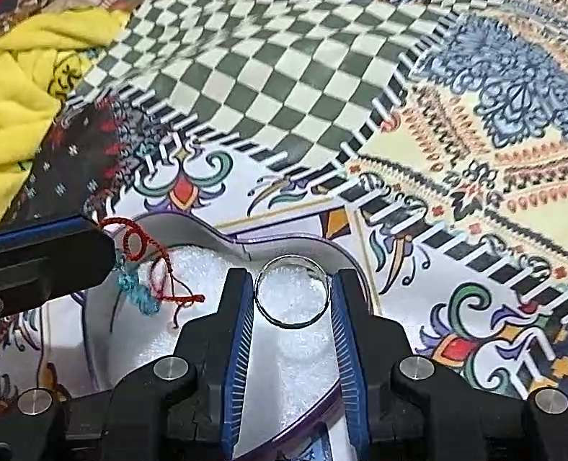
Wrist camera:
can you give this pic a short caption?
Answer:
robot gripper with a ring over a heart-shaped container
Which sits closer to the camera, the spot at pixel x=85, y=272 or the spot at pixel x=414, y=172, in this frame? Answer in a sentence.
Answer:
It's the spot at pixel x=85, y=272.
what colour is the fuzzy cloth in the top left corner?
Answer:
bright yellow
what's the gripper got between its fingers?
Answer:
it's holding a thin silver-coloured ring.
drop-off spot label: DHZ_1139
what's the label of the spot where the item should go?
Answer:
DHZ_1139
